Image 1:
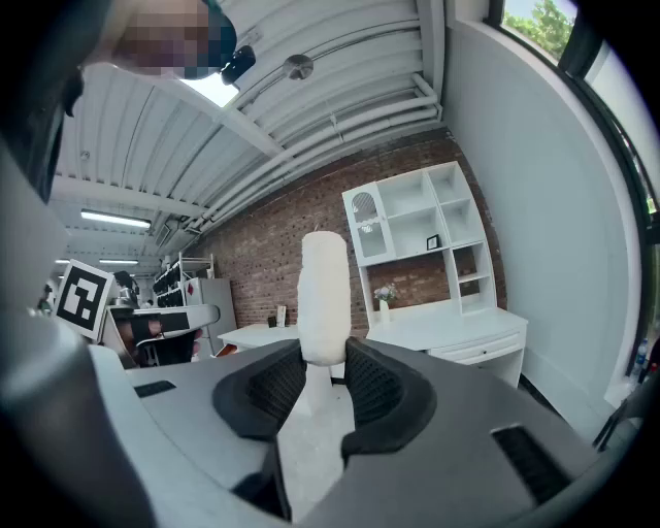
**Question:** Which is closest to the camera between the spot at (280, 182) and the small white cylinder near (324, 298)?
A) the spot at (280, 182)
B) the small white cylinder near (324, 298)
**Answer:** B)

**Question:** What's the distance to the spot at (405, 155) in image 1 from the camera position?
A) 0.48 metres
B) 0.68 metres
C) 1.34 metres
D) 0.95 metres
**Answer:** C)

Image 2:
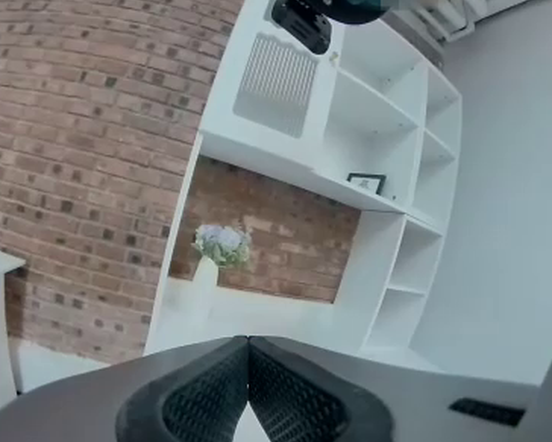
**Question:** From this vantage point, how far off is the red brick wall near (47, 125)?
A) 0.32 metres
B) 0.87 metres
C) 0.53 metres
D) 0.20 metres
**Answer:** C)

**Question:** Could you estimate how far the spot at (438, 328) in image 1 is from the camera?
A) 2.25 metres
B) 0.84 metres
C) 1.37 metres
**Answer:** B)

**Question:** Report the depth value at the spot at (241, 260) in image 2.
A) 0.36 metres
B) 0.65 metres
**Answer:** B)

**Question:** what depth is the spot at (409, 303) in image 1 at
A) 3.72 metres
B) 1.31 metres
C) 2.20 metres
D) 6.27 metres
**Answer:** B)

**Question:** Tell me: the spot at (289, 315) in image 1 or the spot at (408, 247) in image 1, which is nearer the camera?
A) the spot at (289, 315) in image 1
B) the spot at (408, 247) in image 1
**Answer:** B)

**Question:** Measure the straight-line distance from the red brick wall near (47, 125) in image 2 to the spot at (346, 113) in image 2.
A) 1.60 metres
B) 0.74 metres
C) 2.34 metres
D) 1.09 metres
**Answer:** D)

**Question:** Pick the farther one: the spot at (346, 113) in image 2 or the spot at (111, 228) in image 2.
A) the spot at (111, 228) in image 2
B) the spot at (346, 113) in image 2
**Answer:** B)

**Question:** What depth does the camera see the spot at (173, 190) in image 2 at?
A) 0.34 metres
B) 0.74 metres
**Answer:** B)

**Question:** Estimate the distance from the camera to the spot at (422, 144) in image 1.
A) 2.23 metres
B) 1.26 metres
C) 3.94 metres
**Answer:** B)

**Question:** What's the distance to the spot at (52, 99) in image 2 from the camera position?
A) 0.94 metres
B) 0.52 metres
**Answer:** B)

